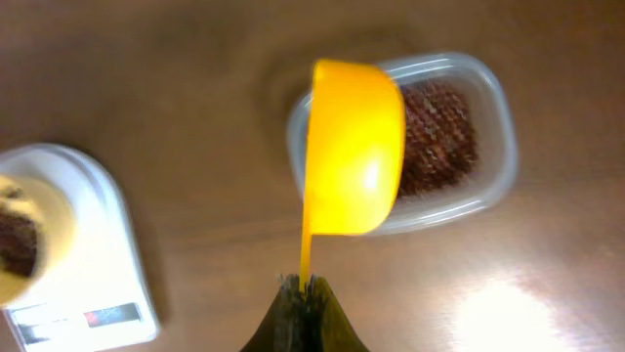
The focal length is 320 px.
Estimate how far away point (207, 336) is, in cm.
33.9
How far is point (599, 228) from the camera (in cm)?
29.5
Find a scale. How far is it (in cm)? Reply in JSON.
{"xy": [83, 311], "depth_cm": 32.8}
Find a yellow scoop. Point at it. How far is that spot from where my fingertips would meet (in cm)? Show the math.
Where the fingertips would meet: pixel (309, 292), depth ≈ 9.5 cm
Yellow scoop: pixel (356, 122), depth ≈ 9.5 cm
Ahead = object depth - fingertip depth = 9.5 - 9.5 = 0.0 cm
Right of the fingertips ≈ 1.4 cm
Down from the fingertips ≈ -5.1 cm
Distance = √(ahead² + right² + down²) = √(0.0² + 1.4² + (-5.1)²) = 5.3 cm
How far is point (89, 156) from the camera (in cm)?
34.0
